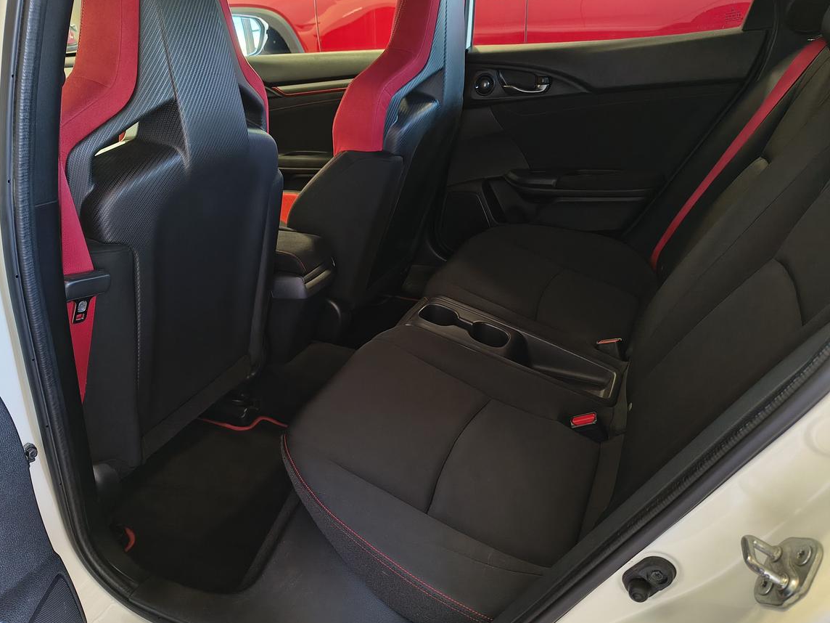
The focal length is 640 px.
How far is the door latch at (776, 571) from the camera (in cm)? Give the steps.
Edges: (742, 554), (823, 554)
Real span ≈ 5.9 cm
Span in the image = 823 - 742 = 81 px
Depth = focal length * real span / span in the image = 640 * 5.9 / 81 = 46.6 cm
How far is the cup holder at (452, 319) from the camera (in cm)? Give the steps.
Edges: (422, 308), (508, 343)
Real span ≈ 18.3 cm
Span in the image = sqrt((508 - 422)^2 + (343 - 308)^2) = 93 px
Depth = focal length * real span / span in the image = 640 * 18.3 / 93 = 125.9 cm
